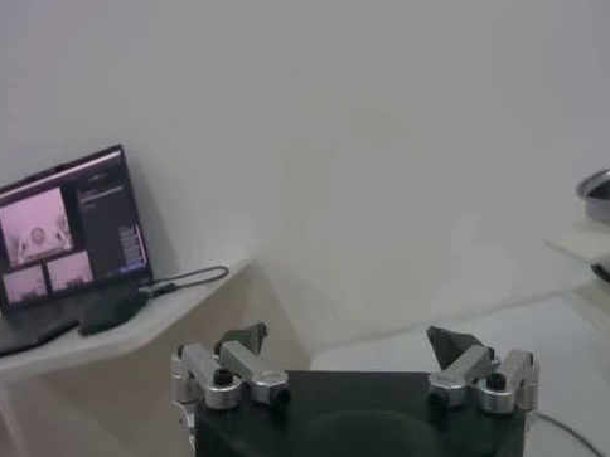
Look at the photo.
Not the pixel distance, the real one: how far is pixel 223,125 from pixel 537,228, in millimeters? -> 569 mm or so.
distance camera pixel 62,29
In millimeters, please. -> Roughly 808 mm.
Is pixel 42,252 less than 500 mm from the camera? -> No.
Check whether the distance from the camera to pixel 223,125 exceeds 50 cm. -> Yes.
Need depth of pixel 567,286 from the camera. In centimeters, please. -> Depth: 65.4 cm.
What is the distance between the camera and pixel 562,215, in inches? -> Its depth is about 25.3 in.
